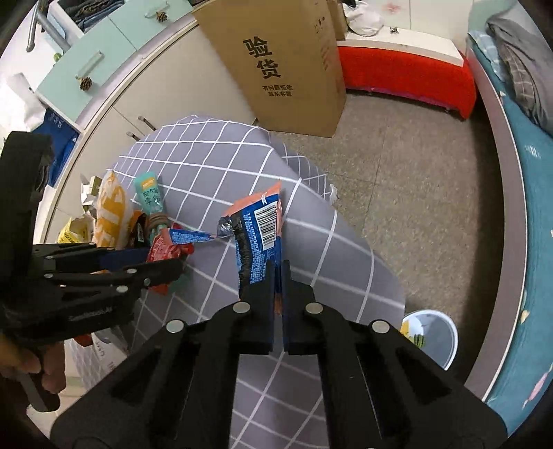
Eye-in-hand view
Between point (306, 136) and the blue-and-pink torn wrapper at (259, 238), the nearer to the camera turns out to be the blue-and-pink torn wrapper at (259, 238).
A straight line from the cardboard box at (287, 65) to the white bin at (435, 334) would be 113.5 cm long.
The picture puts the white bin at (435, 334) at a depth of 46.4 cm.
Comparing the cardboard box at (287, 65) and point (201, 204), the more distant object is the cardboard box at (287, 65).
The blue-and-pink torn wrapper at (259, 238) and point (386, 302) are 10.1 cm apart.
